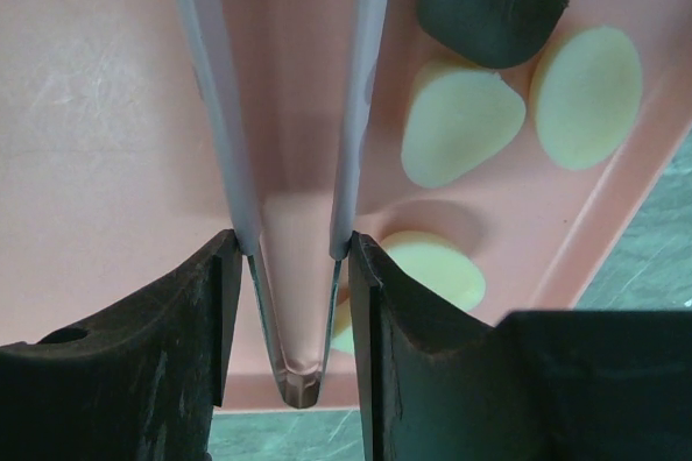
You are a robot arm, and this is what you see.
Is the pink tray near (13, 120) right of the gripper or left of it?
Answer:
left
